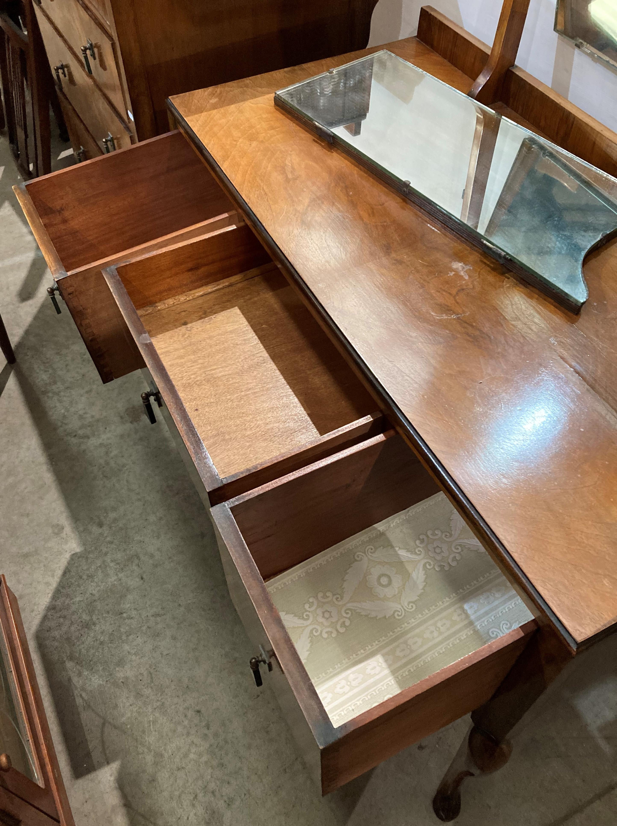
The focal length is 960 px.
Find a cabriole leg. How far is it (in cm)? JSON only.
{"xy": [501, 719], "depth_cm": 110.0}
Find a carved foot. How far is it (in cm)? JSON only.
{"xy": [469, 767], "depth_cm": 119.5}
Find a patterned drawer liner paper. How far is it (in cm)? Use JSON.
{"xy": [393, 607], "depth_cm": 129.0}
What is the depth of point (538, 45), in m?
1.370
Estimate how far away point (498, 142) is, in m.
1.315
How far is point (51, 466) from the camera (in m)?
1.709
